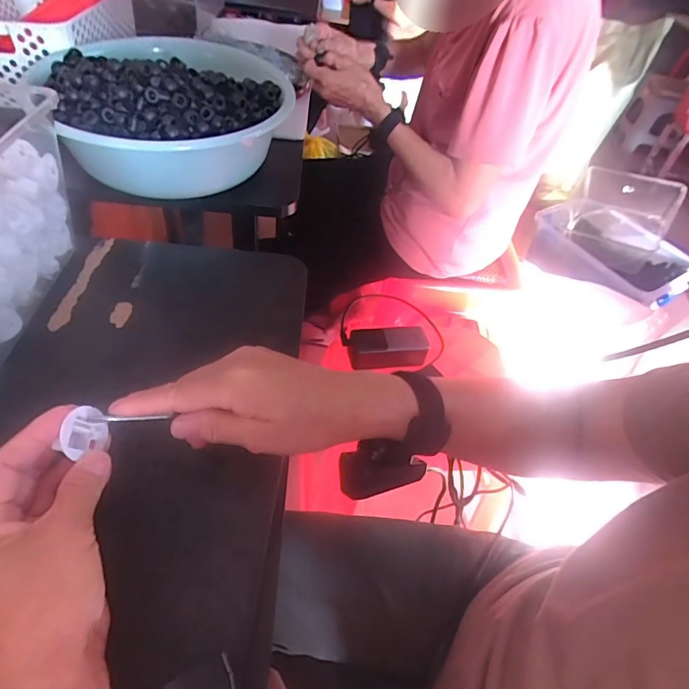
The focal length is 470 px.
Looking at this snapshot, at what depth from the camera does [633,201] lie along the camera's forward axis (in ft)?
5.16

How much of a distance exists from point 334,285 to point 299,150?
0.36m

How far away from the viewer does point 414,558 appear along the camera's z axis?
0.45m

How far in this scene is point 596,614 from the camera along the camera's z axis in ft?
0.86

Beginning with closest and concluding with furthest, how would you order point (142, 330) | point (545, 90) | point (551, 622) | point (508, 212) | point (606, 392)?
point (551, 622), point (606, 392), point (142, 330), point (545, 90), point (508, 212)

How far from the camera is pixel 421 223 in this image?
33.50 inches

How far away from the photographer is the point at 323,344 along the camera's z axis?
1410mm

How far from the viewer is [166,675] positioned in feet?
0.84

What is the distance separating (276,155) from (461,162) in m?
0.28

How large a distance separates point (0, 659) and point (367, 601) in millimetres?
297

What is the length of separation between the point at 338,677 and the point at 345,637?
0.07 metres

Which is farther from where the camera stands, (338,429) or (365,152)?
(365,152)

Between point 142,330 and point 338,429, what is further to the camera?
point 142,330

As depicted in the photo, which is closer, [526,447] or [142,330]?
[526,447]

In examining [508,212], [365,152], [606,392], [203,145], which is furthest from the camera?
[365,152]

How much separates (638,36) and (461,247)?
1847 millimetres

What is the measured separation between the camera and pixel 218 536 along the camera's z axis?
30.8 cm

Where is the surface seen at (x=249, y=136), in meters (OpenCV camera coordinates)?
(-0.103, -0.226, 0.509)

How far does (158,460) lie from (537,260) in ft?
4.52

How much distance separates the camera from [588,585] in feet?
0.92

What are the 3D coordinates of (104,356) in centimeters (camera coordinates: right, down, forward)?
(-20.8, 1.0, 40.7)

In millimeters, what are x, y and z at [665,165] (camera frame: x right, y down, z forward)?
(1592, -889, 2324)

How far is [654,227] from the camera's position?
1536 mm
